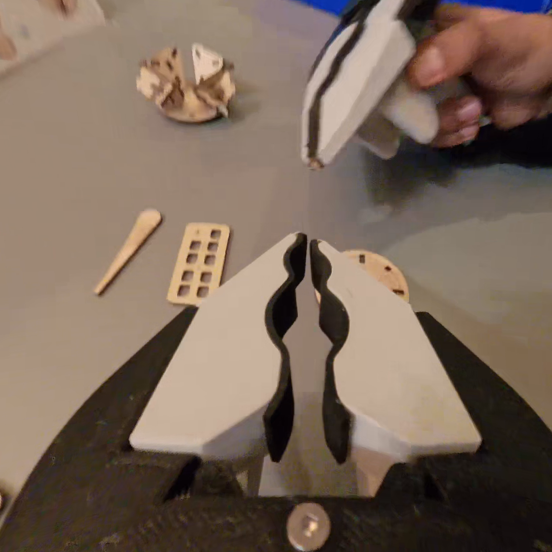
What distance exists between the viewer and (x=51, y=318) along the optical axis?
192mm

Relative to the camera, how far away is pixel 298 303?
197 mm

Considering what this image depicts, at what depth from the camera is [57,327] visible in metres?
0.19

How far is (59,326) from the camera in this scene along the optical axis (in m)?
0.19

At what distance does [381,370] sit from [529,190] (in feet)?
0.83

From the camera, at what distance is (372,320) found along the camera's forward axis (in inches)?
3.56

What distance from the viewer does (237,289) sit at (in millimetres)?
104

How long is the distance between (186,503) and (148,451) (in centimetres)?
1.6

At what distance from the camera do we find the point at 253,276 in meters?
0.11

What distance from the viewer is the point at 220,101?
26.5 centimetres

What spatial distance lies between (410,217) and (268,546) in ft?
0.72

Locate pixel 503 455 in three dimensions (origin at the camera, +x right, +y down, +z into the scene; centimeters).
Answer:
(3.9, 3.1, 5.9)

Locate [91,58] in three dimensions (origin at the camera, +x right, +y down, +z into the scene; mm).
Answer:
(-149, -179, 322)

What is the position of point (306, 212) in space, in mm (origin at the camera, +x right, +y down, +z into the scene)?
(22, -41, 234)

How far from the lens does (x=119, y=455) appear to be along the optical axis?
0.216 feet

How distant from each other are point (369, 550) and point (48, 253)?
0.22m
